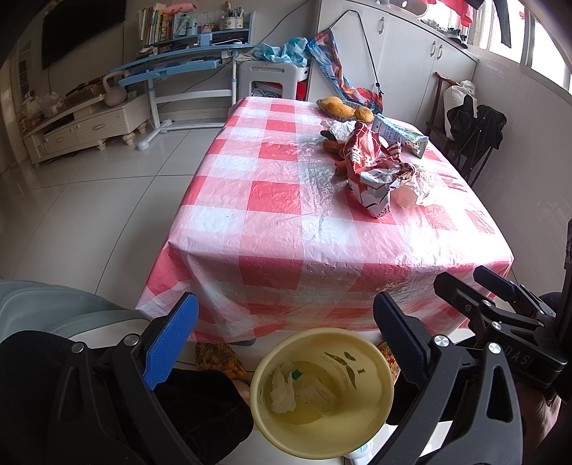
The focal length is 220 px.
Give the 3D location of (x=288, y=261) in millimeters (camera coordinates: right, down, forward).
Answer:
(4, 25, 190)

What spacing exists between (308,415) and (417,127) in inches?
67.78

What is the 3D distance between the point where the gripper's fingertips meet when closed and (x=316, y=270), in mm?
70

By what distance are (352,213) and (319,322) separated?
0.611 feet

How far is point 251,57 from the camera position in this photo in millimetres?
966

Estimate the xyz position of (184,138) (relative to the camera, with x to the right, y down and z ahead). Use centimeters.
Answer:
(-64.4, -60.7, 121.9)

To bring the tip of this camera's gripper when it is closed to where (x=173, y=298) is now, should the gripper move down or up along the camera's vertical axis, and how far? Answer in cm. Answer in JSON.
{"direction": "down", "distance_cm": 4.3}

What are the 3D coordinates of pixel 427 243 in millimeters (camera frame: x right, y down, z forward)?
(165, 12, 217)

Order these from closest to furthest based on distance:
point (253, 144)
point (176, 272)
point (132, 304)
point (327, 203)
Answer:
point (176, 272)
point (327, 203)
point (253, 144)
point (132, 304)

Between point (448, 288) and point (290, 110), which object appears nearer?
point (448, 288)

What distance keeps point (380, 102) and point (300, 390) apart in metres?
1.467

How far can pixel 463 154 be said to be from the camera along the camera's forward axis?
3.014 ft

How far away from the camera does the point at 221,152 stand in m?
0.292

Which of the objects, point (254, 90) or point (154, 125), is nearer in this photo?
point (254, 90)

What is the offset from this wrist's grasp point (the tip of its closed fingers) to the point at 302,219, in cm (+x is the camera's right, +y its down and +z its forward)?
(1.8, -4.9, 9.0)

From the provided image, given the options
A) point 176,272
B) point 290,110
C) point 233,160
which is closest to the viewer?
point 176,272

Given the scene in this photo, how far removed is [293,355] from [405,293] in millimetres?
270

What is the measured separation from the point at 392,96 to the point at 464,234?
131.8cm

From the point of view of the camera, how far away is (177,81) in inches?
45.28

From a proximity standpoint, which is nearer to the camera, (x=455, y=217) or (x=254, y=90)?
(x=455, y=217)

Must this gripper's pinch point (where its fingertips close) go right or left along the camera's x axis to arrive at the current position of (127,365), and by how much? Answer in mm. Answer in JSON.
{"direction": "left", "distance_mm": 54}

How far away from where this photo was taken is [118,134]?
107.1 centimetres

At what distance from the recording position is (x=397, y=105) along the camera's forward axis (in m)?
1.148

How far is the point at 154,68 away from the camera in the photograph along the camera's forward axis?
2.448ft

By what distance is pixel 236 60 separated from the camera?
0.952 metres

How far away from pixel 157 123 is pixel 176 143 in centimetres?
32.8

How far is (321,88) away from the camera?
1.099 meters
